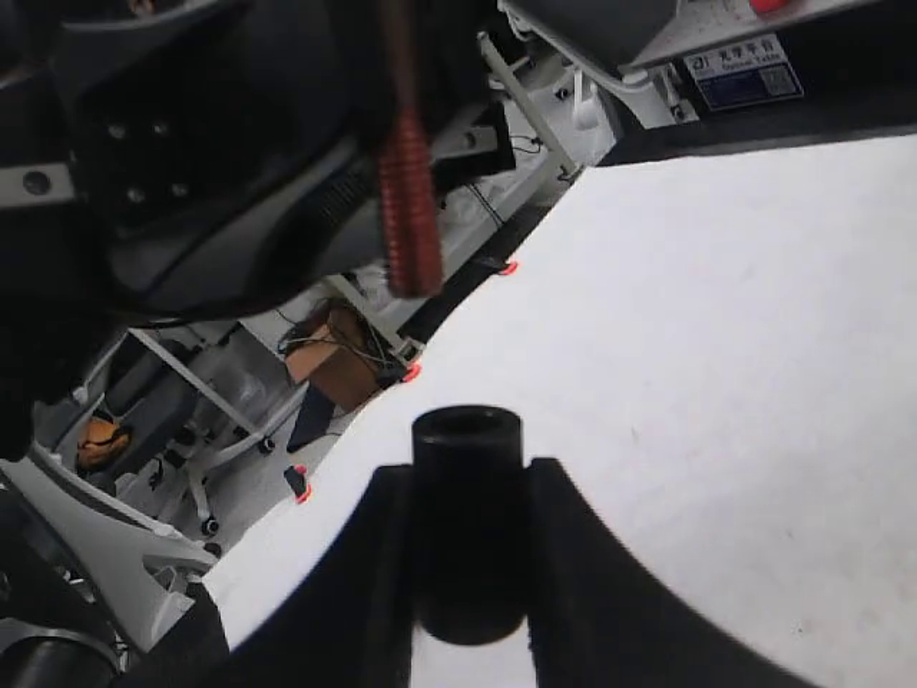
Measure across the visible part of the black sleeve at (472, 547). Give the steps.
Actual size ≈ 3.7 cm
Edge pixels: (467, 405), (476, 645)
Size in pixels = √((476 - 467)² + (645 - 405)²) = 240 px
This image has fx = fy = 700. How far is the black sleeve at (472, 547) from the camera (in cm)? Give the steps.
Depth = focal length × actual size / size in pixels = 700 × 3.7 / 240 = 10.8 cm
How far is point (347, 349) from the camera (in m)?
2.30
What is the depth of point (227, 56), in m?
0.13
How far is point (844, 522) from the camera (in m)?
0.32
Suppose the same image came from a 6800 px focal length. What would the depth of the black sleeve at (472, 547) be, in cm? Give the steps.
Depth = focal length × actual size / size in pixels = 6800 × 3.7 / 240 = 104.8 cm
